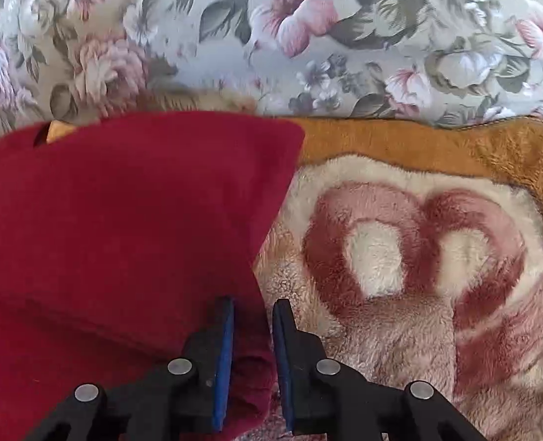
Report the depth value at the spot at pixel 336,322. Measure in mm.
around 127 mm
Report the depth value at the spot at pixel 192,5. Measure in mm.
around 167 mm
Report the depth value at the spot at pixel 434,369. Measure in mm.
around 112 mm
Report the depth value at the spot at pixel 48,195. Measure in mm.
around 124 mm
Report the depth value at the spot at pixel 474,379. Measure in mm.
around 107 mm
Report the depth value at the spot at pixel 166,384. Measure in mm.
around 66 mm
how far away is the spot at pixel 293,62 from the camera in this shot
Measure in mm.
around 193 mm
